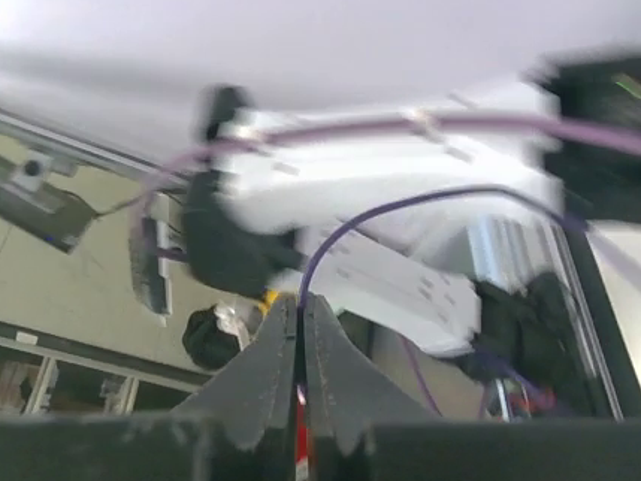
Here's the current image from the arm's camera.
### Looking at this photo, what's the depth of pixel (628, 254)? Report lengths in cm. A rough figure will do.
around 57 centimeters

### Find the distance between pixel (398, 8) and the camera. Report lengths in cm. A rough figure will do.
around 64 centimeters

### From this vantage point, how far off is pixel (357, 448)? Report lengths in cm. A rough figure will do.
around 4 centimeters

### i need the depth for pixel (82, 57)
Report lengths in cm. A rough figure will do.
around 69 centimeters

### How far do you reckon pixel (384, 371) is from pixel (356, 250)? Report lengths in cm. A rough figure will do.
around 48 centimeters

